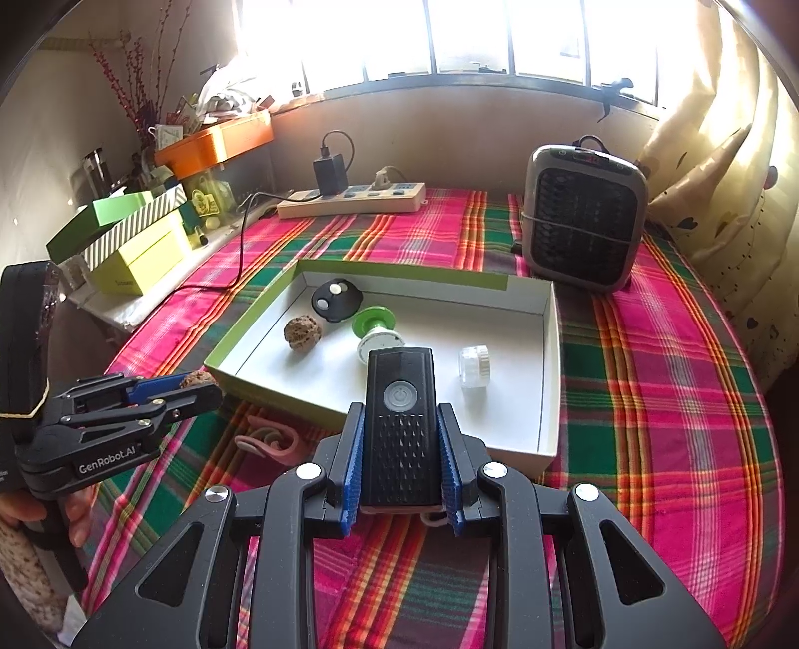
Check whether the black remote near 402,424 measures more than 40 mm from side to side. No.
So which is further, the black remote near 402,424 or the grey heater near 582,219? The grey heater.
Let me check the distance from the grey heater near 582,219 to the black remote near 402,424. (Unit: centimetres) 23.4 cm.
